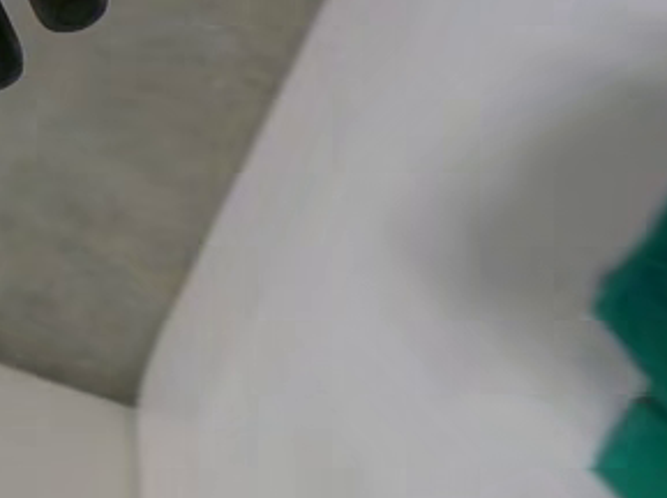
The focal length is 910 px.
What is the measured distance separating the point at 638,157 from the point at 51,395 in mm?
443

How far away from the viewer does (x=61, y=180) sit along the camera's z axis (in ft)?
1.814

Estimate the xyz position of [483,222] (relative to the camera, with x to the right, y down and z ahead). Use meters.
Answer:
(0.044, -0.008, 0.265)

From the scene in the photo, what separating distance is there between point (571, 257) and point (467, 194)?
0.065 m

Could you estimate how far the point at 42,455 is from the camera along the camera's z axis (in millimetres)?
501

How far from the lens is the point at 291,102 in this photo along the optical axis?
20.45 inches

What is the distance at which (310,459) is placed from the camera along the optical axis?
30.9 cm

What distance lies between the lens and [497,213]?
0.855 feet

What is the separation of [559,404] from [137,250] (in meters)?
0.417

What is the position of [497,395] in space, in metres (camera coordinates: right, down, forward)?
(0.041, 0.037, 0.226)

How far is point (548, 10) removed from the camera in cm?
27.9

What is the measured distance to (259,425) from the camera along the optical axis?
366 mm

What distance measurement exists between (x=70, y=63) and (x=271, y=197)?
0.497 feet

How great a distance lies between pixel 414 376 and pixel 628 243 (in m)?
0.085

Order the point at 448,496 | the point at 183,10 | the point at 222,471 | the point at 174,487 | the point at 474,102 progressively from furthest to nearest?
the point at 183,10
the point at 174,487
the point at 222,471
the point at 474,102
the point at 448,496

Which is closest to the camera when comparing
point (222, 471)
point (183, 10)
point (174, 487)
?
point (222, 471)

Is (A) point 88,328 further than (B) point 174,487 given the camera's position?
Yes

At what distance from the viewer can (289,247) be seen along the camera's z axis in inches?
16.45

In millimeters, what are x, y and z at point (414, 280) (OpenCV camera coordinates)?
(26, 10, 291)

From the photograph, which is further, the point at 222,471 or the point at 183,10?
the point at 183,10

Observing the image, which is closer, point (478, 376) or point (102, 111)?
point (478, 376)

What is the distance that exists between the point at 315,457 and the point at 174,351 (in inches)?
10.41

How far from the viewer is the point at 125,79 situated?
0.540 meters
